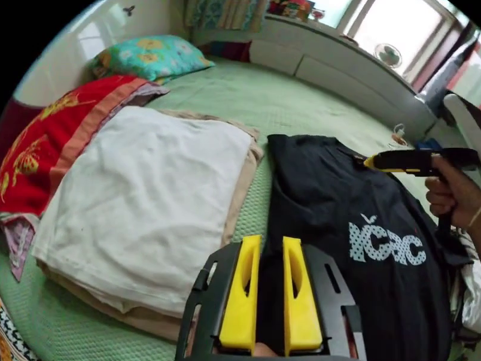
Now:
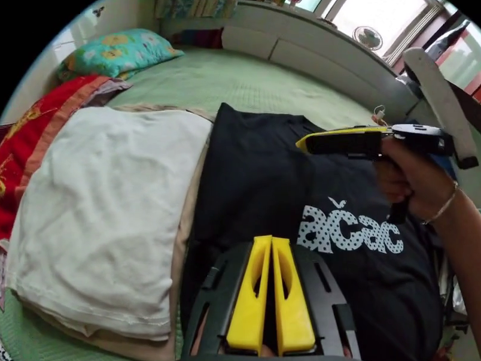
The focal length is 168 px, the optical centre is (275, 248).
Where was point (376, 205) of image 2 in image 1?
[399, 220]
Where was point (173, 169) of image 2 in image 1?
[222, 173]
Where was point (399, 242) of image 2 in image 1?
[421, 253]
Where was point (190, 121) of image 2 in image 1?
[233, 133]
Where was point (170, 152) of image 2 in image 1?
[219, 159]
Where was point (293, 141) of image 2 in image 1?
[323, 158]
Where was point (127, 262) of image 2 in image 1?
[178, 248]
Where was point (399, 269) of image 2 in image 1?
[417, 281]
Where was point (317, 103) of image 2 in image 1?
[341, 122]
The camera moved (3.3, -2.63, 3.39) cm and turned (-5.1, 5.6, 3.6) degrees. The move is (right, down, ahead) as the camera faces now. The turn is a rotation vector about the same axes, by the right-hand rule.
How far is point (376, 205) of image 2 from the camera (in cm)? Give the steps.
Same point in image 1: (399, 220)
Lens distortion: too large to triangulate
Estimated depth: about 47.1 cm
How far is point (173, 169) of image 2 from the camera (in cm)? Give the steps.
Same point in image 1: (222, 173)
Lens distortion: too large to triangulate
Estimated depth: about 23.0 cm
